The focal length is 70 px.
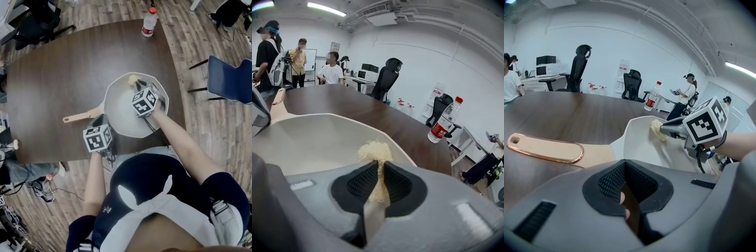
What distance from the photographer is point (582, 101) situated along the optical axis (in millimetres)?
393

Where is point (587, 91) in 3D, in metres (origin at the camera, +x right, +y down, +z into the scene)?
(-1.162, -0.957, 1.769)

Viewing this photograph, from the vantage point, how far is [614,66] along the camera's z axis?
1728 millimetres

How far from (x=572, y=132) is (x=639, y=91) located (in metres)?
2.46

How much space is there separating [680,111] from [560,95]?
2.54 metres

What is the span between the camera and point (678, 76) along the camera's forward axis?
7.715 feet

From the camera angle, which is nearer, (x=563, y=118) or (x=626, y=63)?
(x=563, y=118)

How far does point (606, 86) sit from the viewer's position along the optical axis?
1969 mm

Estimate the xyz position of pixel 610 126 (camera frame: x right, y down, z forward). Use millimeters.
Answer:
(-82, 1, 308)

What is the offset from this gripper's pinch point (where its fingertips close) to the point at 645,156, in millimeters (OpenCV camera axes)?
(56, 53, 134)

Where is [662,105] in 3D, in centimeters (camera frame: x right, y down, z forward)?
(132.6, -85.0, 287.7)

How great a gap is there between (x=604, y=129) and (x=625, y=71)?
2.23 meters

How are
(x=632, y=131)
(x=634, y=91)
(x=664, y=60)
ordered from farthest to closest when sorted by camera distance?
(x=664, y=60) > (x=634, y=91) > (x=632, y=131)

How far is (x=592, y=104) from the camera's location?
15.71 inches

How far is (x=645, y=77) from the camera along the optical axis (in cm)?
211.1

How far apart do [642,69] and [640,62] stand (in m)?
0.22

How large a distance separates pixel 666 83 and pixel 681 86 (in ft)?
2.79

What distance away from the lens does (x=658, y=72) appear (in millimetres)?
2132

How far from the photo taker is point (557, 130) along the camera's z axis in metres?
0.20

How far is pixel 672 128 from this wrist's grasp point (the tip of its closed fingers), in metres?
0.17

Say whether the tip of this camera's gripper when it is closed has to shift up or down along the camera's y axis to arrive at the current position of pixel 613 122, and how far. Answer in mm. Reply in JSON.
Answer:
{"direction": "up", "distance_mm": 68}

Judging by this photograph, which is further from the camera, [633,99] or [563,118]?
[633,99]

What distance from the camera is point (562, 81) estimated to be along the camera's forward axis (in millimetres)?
1284

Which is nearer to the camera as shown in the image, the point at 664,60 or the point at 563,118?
the point at 563,118

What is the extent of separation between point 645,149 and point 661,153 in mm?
72

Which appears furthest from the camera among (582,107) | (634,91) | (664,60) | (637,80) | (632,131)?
(664,60)

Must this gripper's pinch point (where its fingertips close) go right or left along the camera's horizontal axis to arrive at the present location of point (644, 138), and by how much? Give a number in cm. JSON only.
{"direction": "right", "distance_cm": 5.2}
